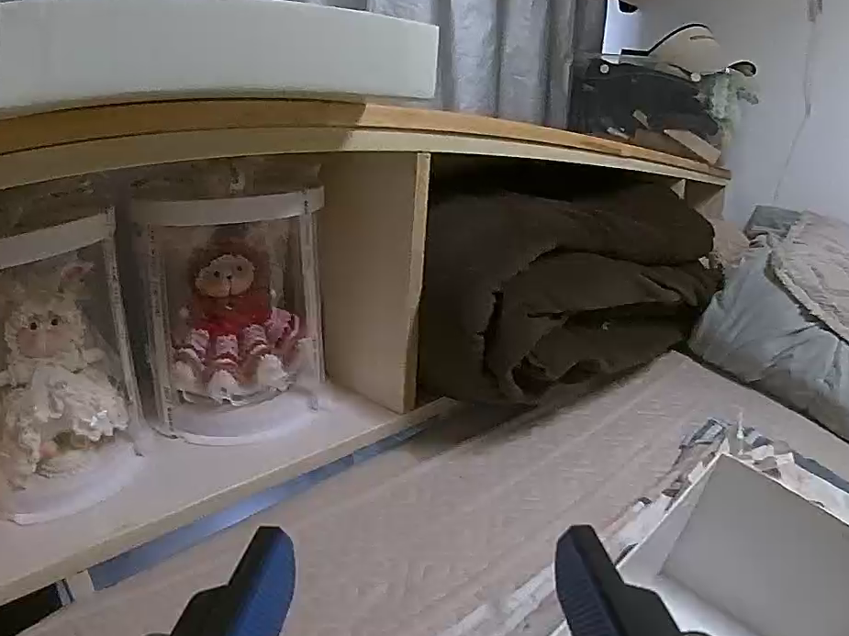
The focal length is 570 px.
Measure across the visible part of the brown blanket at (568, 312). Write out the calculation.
True span ≈ 19.7 cm
Endpoints: (561, 195), (573, 388)
Span in pixels = √((573 - 561)² + (388 - 195)²) = 193 px
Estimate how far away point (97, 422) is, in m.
0.385
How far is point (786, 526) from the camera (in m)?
0.320
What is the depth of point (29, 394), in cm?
34.5
